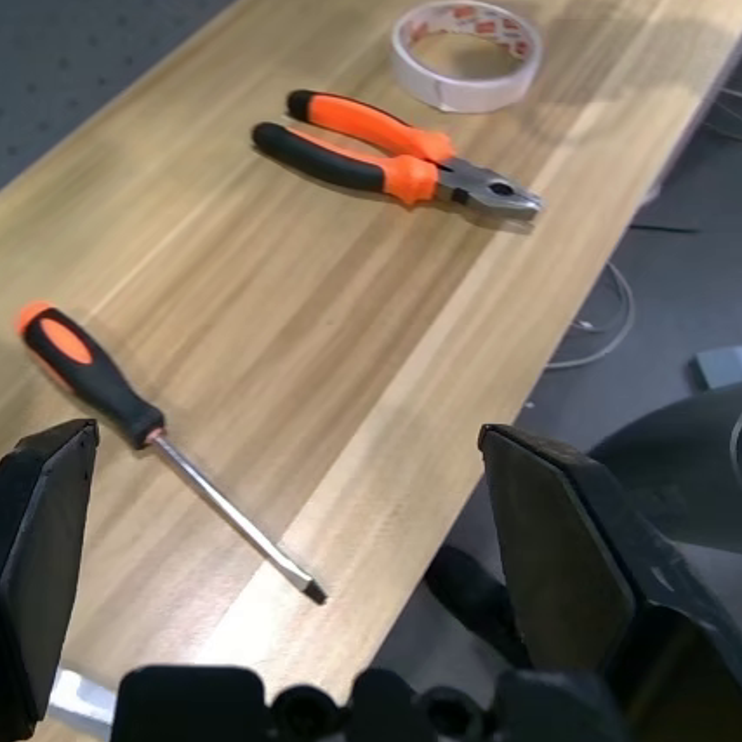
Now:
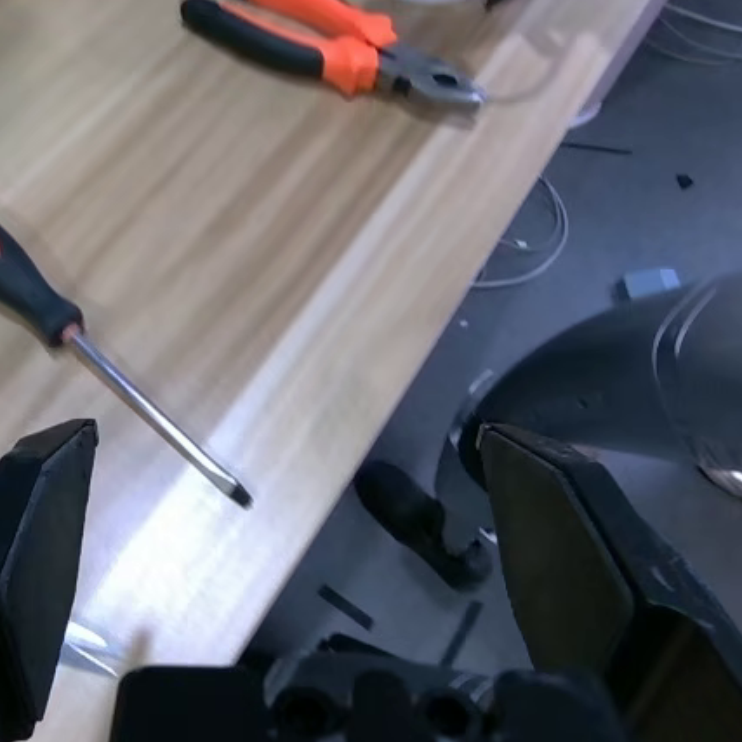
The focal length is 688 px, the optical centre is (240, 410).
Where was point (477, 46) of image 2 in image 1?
[530, 150]
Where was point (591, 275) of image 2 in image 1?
[662, 354]
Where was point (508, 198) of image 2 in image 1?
[569, 299]
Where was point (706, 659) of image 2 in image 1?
on the gripper
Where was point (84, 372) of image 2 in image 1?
[166, 472]
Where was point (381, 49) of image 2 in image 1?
[439, 164]
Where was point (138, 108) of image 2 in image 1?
[214, 225]
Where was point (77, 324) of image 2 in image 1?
[160, 427]
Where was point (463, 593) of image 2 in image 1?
hidden
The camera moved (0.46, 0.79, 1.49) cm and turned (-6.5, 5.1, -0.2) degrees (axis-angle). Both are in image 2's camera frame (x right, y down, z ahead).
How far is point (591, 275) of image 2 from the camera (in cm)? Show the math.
Match in image 1: (662, 354)
Lens distortion: small
Corrected for the turn = (662, 354) rotated by (6.5, -5.1, 0.2) degrees = (588, 280)
Shift in y = 280 - 275 = 5 px, too small to triangulate
Depth by eye: about 103.3 cm
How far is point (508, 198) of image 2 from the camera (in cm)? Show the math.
Match in image 1: (569, 299)
Lens distortion: small
Corrected for the turn = (569, 299) rotated by (6.5, -5.1, 0.2) degrees = (504, 224)
Shift in y = 224 - 198 = 26 px
Pixels from centre = 224 - 410 = -186 px
Depth = (focal length * move down - pixels from centre * move ahead) / shift = (688 * 0.79 - (-186) * 1.49) / 26 = (543.52 - (-277.14)) / 26 = 820.66 / 26 = 31.6 cm
